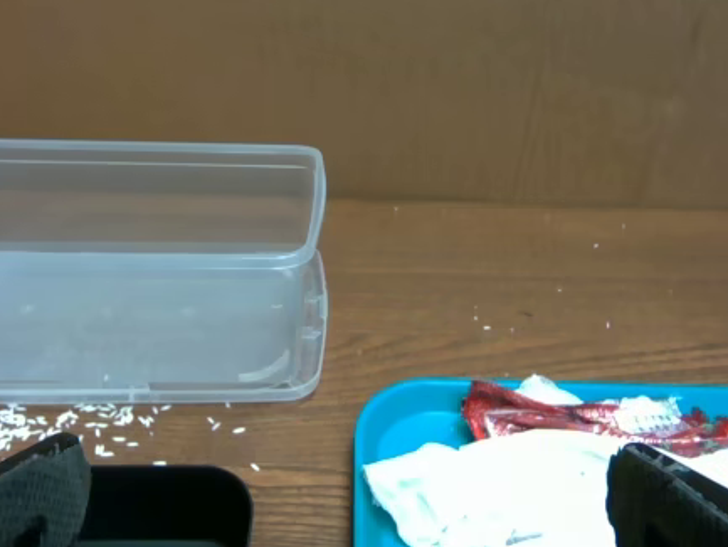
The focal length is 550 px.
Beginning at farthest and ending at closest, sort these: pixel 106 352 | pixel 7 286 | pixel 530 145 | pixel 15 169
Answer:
pixel 530 145
pixel 15 169
pixel 106 352
pixel 7 286

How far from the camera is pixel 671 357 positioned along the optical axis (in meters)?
0.40

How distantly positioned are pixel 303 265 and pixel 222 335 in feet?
0.23

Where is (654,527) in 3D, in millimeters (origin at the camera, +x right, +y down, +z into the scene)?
(44, 39, 83)

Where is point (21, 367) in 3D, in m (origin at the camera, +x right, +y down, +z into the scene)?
(-0.203, 0.056, 0.317)

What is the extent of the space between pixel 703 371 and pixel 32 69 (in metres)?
0.63

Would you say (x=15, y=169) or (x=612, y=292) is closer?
(x=15, y=169)

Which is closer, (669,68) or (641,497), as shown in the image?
(641,497)

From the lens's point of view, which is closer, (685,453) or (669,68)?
(685,453)

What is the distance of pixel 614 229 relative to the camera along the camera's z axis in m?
0.57

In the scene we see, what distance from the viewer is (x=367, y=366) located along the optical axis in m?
0.37

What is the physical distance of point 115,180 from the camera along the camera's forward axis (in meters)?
0.42

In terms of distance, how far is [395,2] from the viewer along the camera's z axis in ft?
1.65

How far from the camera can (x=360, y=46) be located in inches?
20.51

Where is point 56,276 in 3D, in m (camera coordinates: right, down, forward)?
(-0.156, 0.002, 0.272)

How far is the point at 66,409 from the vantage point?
0.32 m

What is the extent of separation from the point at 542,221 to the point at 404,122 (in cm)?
17.9

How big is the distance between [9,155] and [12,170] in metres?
0.01

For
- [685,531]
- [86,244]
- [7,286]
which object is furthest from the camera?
[86,244]

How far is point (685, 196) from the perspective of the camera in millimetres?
622

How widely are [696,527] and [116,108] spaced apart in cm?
58.8

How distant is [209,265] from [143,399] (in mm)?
114

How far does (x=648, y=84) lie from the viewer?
0.55 meters
